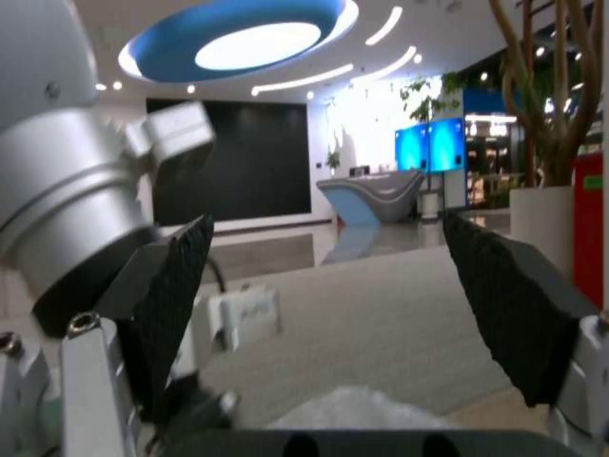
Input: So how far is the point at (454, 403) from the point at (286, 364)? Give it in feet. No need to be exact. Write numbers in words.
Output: Two feet.
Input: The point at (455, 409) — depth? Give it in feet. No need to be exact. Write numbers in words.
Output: Three feet.
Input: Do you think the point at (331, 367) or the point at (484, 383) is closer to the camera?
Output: The point at (484, 383).
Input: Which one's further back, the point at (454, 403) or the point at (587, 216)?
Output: The point at (587, 216).
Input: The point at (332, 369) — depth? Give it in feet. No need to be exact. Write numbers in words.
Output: Four feet.
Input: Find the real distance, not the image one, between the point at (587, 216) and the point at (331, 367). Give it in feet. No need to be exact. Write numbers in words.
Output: Four feet.
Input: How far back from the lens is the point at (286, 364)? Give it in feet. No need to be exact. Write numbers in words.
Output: Five feet.
